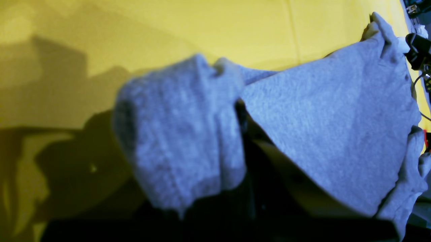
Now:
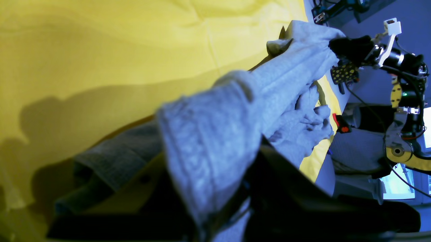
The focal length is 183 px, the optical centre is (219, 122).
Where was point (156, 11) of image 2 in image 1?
out of view
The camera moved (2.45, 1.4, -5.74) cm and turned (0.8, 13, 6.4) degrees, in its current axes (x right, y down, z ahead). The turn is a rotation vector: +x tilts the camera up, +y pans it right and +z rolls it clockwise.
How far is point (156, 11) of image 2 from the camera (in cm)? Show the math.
In image 1: out of view, so can't triangulate
Estimated depth ~ 19.3 cm
